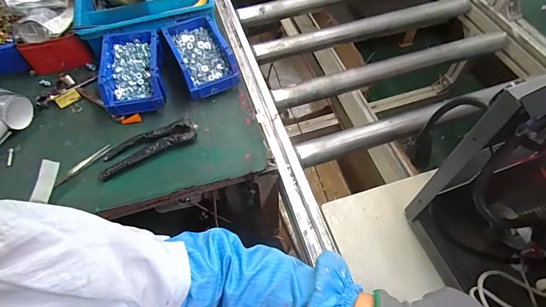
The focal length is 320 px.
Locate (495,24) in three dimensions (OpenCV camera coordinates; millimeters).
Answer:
(603, -349, 869)

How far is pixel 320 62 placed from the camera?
40.54 inches

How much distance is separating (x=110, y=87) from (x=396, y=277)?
1.927 feet

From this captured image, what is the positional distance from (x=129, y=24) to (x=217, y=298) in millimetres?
565

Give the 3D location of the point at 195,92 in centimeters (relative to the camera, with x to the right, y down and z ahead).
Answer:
(-14.8, -11.5, 61.4)

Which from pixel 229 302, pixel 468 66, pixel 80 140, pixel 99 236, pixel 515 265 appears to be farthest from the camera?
pixel 468 66

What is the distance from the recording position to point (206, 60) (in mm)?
642

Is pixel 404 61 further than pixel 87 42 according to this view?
Yes

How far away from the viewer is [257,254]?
0.385 meters

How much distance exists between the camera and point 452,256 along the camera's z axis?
48.5 cm

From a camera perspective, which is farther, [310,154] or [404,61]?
[404,61]

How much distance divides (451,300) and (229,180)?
13.69 inches

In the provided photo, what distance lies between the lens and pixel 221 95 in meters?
0.639

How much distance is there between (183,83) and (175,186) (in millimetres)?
231

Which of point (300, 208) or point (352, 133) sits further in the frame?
point (352, 133)

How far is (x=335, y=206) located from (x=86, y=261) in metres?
0.381

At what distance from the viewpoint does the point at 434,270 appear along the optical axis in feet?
1.549

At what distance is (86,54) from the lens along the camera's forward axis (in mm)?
666

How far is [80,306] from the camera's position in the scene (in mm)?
219

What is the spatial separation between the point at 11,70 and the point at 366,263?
0.777 meters

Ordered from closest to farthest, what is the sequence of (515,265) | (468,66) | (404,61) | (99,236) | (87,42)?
(99,236) < (515,265) < (87,42) < (404,61) < (468,66)

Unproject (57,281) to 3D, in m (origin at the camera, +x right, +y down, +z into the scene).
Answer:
(-0.137, 0.081, 0.207)

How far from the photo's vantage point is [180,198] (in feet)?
1.816
